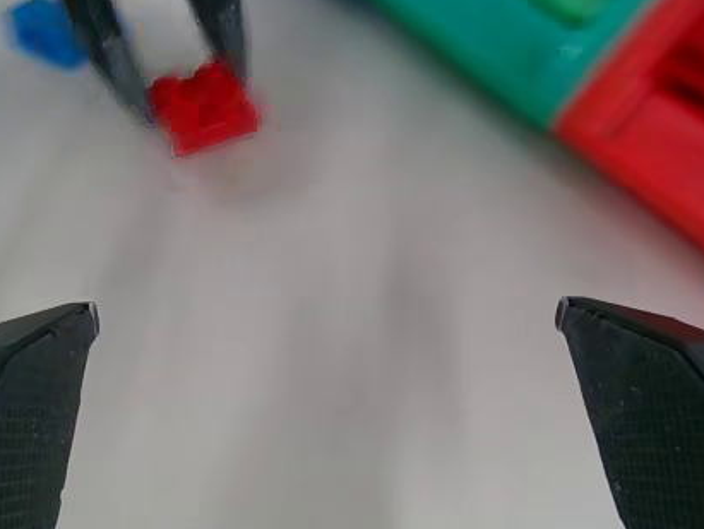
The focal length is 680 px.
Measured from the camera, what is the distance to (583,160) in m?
0.253

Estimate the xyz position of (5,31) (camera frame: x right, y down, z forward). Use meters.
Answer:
(-0.154, -0.104, 0.288)

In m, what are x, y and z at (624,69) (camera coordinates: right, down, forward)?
(0.086, -0.062, 0.221)

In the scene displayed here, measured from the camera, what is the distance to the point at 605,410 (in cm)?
9.4

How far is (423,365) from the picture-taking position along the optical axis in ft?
0.645

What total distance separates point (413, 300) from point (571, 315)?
108mm

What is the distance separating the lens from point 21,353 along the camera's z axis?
73 millimetres

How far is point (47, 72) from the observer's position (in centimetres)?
27.3

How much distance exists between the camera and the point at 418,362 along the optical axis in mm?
197

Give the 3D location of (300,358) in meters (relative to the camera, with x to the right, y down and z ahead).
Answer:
(-0.015, 0.027, 0.196)

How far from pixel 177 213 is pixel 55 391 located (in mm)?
151

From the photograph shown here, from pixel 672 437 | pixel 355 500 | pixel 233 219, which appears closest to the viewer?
pixel 672 437

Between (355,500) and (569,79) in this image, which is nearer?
(355,500)

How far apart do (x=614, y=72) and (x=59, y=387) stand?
0.654ft

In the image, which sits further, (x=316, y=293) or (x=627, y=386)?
(x=316, y=293)

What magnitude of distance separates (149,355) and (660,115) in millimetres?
174

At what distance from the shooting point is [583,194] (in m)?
0.242

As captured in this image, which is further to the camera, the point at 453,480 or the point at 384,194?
the point at 384,194

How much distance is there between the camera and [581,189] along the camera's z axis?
0.243 metres

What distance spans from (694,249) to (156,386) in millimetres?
177

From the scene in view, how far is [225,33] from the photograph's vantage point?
241mm

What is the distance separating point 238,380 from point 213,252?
0.049 m

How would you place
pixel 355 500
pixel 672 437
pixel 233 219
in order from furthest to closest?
1. pixel 233 219
2. pixel 355 500
3. pixel 672 437
